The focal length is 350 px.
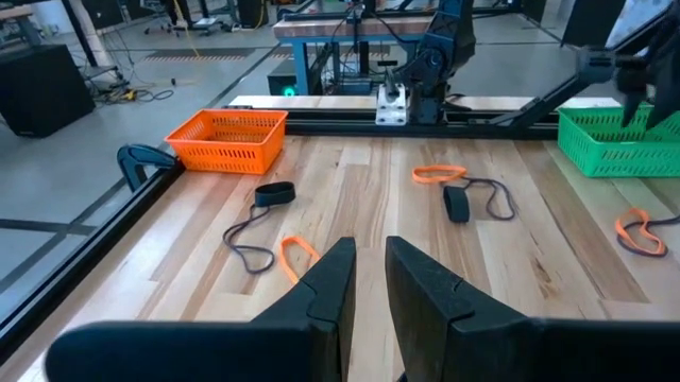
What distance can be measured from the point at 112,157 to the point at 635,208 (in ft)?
9.448

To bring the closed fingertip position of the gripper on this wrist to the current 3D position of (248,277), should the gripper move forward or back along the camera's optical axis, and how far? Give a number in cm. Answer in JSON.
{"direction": "forward", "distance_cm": 23.6}

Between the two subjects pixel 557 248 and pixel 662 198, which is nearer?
pixel 557 248

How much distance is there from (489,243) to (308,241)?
0.637 feet

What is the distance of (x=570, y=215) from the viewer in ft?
1.283

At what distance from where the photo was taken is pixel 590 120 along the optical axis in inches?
19.78

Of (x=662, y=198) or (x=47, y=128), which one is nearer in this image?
(x=662, y=198)

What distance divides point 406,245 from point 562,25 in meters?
5.253

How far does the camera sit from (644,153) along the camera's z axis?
0.415 m

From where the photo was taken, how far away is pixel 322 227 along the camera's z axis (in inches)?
15.75

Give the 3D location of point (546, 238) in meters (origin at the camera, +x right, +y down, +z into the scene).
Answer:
(0.219, 0.047, 0.365)

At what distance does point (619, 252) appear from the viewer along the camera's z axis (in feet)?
1.130

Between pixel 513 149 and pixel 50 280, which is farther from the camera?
pixel 513 149

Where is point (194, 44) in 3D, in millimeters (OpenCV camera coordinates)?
(-2173, -2215, 5046)

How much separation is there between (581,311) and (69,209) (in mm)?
2447

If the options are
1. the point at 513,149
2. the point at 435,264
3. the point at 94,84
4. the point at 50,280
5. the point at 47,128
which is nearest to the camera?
the point at 435,264

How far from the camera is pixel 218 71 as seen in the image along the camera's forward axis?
392.1 centimetres

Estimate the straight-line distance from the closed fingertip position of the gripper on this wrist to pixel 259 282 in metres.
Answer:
0.256

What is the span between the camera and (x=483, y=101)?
0.651 m

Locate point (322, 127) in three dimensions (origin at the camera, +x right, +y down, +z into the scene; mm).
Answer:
(-34, -113, 588)

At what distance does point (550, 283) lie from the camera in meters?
0.318

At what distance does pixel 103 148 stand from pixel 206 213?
2.732 meters

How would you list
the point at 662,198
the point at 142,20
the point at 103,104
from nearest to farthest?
the point at 662,198, the point at 103,104, the point at 142,20

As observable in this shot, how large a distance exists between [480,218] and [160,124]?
3071 mm

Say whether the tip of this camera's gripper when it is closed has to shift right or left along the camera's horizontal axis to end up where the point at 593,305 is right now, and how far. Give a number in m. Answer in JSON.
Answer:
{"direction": "right", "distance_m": 0.209}

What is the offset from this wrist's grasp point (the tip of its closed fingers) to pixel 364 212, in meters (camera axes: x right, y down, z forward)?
(0.017, 0.004, 0.308)

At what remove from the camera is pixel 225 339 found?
35 mm
